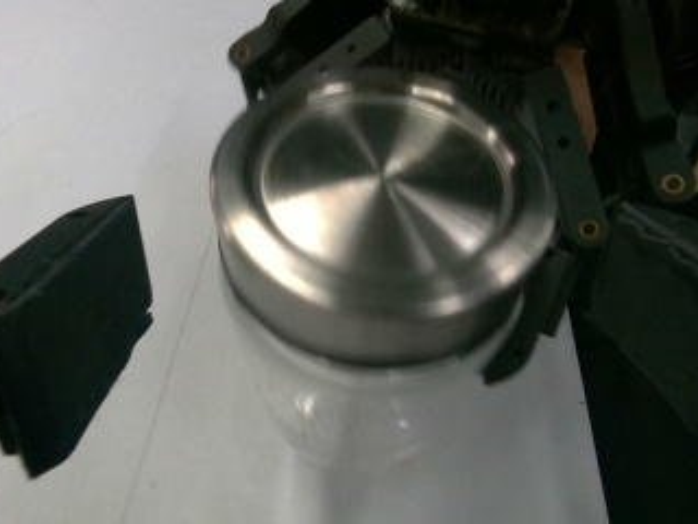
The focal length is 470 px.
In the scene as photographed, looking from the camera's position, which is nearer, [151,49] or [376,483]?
[376,483]

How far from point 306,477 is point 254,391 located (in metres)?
0.04

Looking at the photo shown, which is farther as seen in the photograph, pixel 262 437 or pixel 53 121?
pixel 53 121

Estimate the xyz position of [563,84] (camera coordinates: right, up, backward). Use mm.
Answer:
(60, 50, -132)

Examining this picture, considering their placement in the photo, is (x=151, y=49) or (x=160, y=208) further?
(x=151, y=49)

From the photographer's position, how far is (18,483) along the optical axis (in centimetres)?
19.8

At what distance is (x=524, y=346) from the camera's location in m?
0.13

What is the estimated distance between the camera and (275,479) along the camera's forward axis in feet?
0.66

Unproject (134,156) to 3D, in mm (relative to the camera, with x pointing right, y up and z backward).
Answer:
(-141, 70, -307)

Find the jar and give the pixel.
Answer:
(360,405)

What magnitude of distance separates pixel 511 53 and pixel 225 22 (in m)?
0.34

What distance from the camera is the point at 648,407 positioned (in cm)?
22.0

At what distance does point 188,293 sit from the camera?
251 mm

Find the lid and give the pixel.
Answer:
(384,208)

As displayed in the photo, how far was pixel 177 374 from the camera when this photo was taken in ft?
0.74

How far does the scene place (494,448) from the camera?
0.21 metres

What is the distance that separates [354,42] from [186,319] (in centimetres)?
16.1

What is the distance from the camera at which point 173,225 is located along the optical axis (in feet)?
0.90

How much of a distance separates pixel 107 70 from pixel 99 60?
19mm
